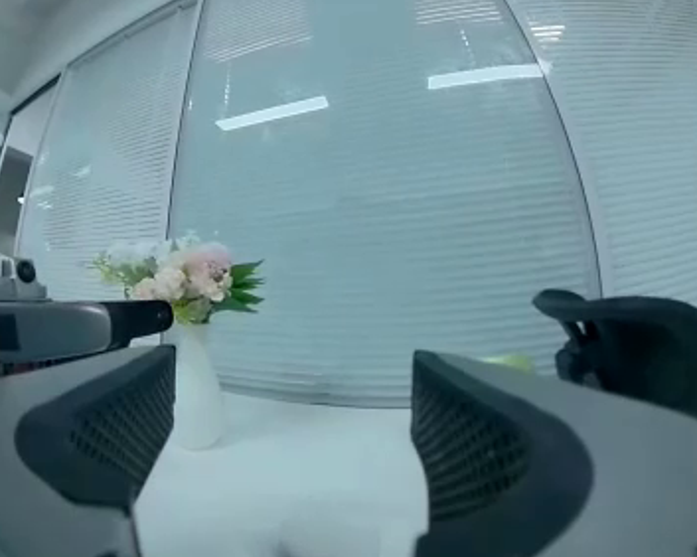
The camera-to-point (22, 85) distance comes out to 111 cm.
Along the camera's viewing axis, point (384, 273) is 65 cm out.
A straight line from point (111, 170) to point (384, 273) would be 102 cm long.
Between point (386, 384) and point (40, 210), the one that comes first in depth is point (386, 384).
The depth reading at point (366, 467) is 40 cm.
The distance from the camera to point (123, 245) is 35 cm.
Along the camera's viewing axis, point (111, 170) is 83 cm out.
